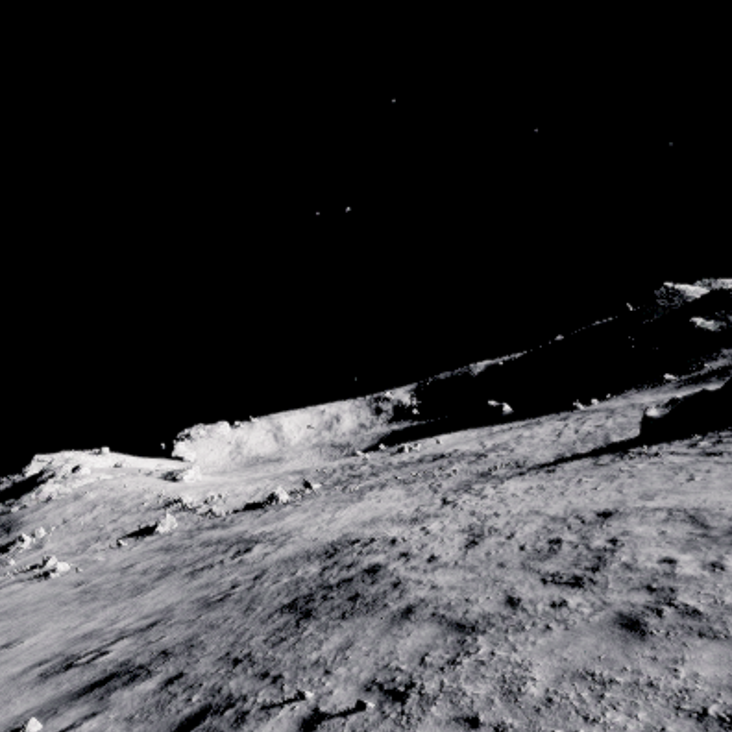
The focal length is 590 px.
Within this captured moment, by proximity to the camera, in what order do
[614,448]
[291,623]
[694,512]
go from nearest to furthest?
1. [291,623]
2. [694,512]
3. [614,448]

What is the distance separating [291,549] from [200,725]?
15542 millimetres

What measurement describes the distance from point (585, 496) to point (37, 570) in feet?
139

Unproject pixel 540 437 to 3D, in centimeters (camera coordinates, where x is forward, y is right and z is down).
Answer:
(5088, 1444, 606)

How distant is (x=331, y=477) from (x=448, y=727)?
61360 millimetres

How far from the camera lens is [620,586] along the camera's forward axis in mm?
9326

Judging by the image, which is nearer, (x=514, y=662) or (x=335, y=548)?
(x=514, y=662)

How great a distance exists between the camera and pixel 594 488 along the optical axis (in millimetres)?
19757

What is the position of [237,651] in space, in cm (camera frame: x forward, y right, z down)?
(1079, -238, 522)

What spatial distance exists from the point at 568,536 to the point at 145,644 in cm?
979

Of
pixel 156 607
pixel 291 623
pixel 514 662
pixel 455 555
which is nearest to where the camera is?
pixel 514 662

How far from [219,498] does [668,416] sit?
50.8 meters

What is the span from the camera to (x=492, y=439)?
63853 mm

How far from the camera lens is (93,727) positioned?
8.61 meters

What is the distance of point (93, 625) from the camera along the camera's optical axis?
669 inches

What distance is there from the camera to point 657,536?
1181 cm

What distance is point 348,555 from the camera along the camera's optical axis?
1854 cm

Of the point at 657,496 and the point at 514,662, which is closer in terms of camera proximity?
the point at 514,662

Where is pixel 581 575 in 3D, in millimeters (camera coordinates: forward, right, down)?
(10424, 3613, 3583)

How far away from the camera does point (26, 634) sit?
59.3 feet

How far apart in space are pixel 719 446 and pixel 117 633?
68.5 ft

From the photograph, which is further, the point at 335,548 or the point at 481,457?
the point at 481,457

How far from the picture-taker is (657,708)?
5.60 meters
